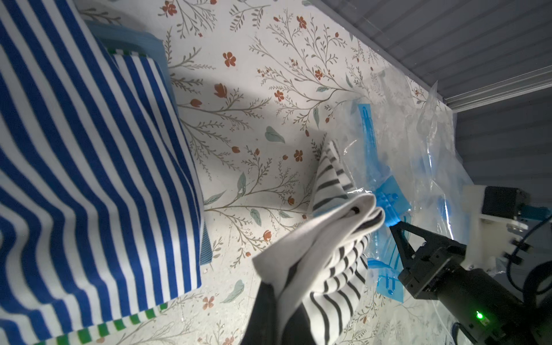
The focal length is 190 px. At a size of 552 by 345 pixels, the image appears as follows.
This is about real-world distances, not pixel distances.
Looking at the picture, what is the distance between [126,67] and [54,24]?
0.111 feet

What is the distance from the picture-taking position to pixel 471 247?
224 millimetres

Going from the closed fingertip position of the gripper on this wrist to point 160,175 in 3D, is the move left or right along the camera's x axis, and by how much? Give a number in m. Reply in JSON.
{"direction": "left", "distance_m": 0.074}

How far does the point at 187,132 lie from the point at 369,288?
14.30 inches

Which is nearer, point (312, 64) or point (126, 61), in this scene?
point (126, 61)

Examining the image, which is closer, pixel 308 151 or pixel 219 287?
pixel 219 287

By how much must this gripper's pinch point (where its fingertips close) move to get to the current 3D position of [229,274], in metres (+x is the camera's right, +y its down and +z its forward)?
(-0.050, 0.054, 0.116)

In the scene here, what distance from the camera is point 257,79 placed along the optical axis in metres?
0.25

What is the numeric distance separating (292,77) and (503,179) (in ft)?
2.19

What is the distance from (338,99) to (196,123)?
0.772 feet

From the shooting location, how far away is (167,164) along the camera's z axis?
0.13 meters

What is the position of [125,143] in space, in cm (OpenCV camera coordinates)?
(-8.8, -1.6, 11.4)

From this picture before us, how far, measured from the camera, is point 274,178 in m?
0.25

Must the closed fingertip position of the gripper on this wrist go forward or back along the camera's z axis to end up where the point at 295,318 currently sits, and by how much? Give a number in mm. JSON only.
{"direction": "back", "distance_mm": 29}

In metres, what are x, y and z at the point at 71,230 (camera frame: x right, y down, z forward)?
(-0.111, 0.029, 0.105)

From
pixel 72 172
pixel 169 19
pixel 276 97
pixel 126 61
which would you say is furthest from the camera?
pixel 276 97

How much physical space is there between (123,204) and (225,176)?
0.11 m

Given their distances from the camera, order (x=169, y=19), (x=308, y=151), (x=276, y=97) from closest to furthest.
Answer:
(x=169, y=19)
(x=276, y=97)
(x=308, y=151)

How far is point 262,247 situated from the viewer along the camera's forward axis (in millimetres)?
233

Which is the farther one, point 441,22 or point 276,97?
point 441,22

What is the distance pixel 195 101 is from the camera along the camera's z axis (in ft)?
0.67

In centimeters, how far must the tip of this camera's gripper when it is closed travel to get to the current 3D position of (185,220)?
7.5

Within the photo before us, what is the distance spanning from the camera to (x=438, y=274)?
0.22 m

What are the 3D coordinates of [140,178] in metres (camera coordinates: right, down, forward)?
(-0.083, 0.004, 0.118)

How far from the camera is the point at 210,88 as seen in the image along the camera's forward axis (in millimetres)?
214

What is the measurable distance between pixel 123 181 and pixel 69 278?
2.06 inches

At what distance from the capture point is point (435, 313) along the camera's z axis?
0.45 metres
